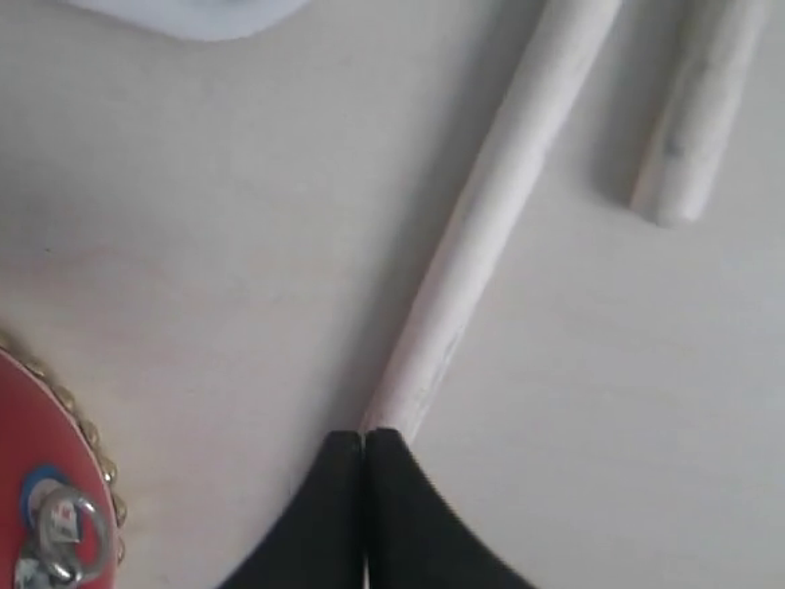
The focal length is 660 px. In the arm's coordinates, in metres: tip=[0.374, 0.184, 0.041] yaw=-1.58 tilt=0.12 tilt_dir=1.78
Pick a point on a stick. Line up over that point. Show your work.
Stick: at (571, 32)
Spot straight below the gripper: (382, 342)
Offset right in the picture ~ 0.038 m
Offset up in the picture ~ 0.076 m
Picture right, in the arm's axes = (cos(yaw), sin(yaw)) = (cos(-1.58), sin(-1.58)) = (-0.009, -1.000)
Picture up, in the arm's axes = (-sin(yaw), cos(yaw)) = (1.000, -0.009)
Move = offset right * picture right + offset up * picture up = 0.038 * (-0.009, -1.000) + 0.076 * (1.000, -0.009) = (0.076, -0.039) m
Target = tip + move = (0.374, 0.184) + (0.076, -0.039) = (0.450, 0.145) m
Distance to move = sqrt(0.076**2 + (-0.039)**2) = 0.085 m
Already lined up (within 0.02 m)? 0.085 >= 0.02, so no
